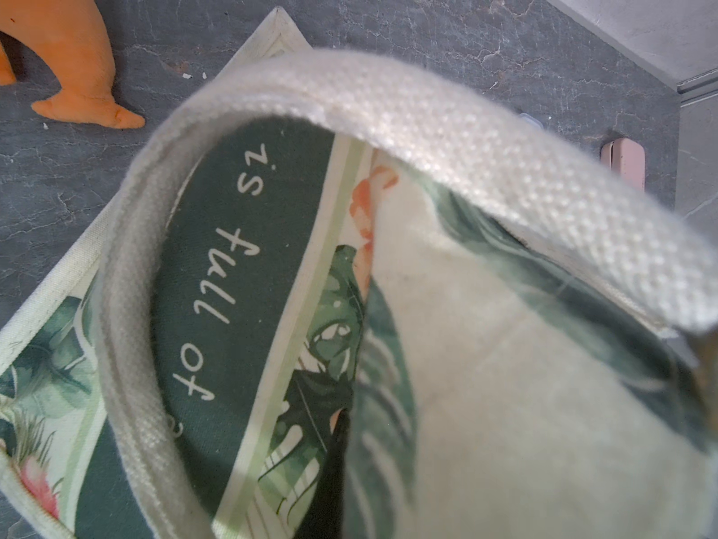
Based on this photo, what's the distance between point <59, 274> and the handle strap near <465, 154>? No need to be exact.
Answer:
I'd say 30 centimetres.
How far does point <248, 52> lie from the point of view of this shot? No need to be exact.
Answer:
That's 27 centimetres.
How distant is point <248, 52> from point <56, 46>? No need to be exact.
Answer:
Around 14 centimetres.
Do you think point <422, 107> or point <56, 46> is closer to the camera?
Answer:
It looks like point <422, 107> is nearer.
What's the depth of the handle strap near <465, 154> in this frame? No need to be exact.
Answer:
Its depth is about 5 centimetres.
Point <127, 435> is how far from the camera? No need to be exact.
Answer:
The camera is 12 centimetres from point <127, 435>.
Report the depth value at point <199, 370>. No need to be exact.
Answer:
Close to 12 centimetres.
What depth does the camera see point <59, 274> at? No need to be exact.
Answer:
It's roughly 23 centimetres from the lens.
